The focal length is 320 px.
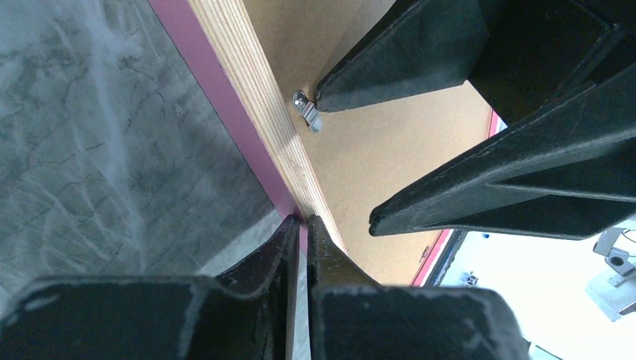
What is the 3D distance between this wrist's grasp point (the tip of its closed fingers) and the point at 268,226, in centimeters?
2.0

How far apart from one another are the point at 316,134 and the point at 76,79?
9.1 cm

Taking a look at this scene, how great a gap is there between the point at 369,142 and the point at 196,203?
10.8 centimetres

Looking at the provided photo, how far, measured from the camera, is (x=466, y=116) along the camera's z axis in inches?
13.04

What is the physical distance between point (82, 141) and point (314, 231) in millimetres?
75

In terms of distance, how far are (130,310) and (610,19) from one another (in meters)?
0.140

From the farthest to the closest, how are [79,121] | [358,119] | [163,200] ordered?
[358,119]
[163,200]
[79,121]

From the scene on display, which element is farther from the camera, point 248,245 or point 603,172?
point 248,245

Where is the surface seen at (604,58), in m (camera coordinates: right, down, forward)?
(0.093, -0.040, 0.103)

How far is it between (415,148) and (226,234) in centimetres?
16.8

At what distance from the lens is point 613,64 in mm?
103

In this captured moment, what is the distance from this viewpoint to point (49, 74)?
0.076 metres

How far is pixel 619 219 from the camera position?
0.105 m

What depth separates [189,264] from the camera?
12.7cm

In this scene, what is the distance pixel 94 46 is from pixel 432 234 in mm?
375

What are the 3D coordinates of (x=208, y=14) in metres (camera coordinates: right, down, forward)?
(-0.028, -0.043, 0.082)

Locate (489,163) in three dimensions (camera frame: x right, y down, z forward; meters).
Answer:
(0.044, -0.005, 0.082)

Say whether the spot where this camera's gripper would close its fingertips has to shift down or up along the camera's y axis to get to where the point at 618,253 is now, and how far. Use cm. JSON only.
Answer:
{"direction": "down", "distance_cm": 15.8}

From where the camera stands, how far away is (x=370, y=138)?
0.191m

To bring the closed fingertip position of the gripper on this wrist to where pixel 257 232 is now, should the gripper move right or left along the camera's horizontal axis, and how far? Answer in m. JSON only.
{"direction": "left", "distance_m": 0.022}

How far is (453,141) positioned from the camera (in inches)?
12.56

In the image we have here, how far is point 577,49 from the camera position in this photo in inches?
4.16

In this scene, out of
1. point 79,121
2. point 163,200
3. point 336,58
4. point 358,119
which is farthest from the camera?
point 358,119

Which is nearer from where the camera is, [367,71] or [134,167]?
[134,167]

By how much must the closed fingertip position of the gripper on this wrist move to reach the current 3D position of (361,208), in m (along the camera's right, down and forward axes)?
(0.034, -0.001, 0.060)

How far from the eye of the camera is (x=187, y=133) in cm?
10.9

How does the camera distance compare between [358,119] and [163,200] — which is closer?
[163,200]
